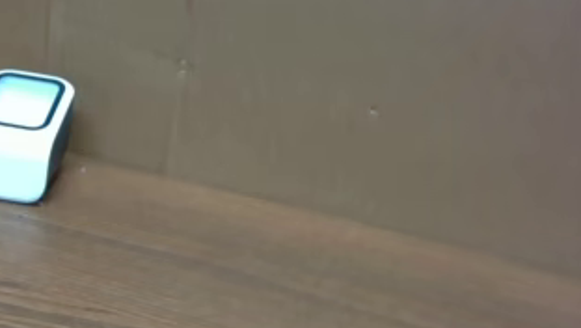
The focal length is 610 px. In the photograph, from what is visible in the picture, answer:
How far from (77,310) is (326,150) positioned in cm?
31.2

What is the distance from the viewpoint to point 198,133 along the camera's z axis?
0.630 m

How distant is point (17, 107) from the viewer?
528 mm

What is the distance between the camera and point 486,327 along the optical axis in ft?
1.665

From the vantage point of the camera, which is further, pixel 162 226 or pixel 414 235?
pixel 414 235

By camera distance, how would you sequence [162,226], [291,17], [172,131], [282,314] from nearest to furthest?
[282,314] → [162,226] → [291,17] → [172,131]

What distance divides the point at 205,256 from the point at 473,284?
0.242 meters

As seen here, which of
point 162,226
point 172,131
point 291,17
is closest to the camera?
point 162,226

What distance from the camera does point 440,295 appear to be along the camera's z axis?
0.538 meters

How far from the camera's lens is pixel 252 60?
0.601 metres

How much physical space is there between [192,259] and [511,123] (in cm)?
31.7

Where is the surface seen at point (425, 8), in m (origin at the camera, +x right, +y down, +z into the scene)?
(0.115, -0.136, 0.572)

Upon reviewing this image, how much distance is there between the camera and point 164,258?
0.485 m

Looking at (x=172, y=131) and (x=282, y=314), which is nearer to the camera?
(x=282, y=314)

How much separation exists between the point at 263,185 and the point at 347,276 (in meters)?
0.152

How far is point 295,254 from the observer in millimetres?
545

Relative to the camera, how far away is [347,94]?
602mm

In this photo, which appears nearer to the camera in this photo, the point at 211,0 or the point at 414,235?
the point at 211,0

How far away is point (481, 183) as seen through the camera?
0.617 metres

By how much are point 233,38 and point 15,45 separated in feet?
0.790

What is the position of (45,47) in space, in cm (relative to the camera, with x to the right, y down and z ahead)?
(-26.0, -12.6, 61.6)

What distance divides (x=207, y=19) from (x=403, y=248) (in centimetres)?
29.0

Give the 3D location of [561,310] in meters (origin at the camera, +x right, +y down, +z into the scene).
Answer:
(0.228, 0.127, 0.564)
